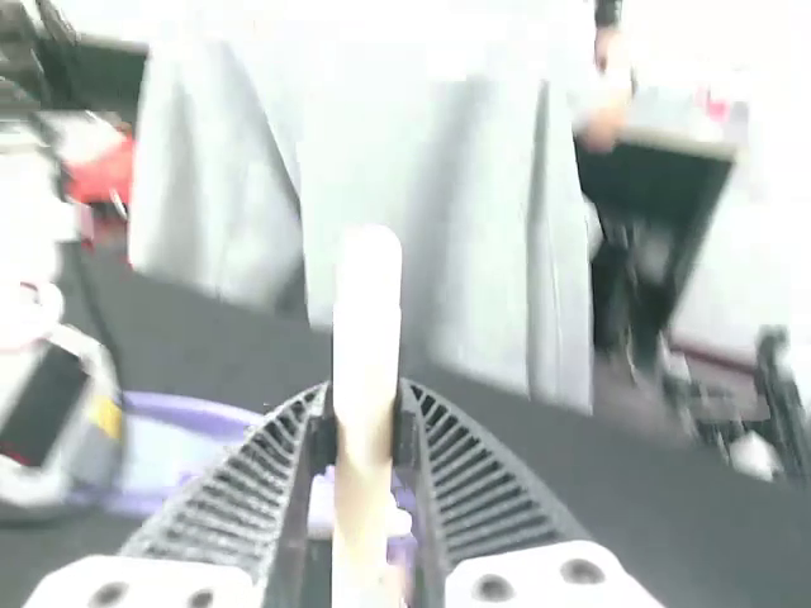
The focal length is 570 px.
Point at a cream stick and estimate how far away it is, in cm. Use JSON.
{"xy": [356, 380], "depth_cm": 12.2}
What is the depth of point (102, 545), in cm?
34.9
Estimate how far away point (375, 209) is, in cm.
60.4
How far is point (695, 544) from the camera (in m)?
0.371
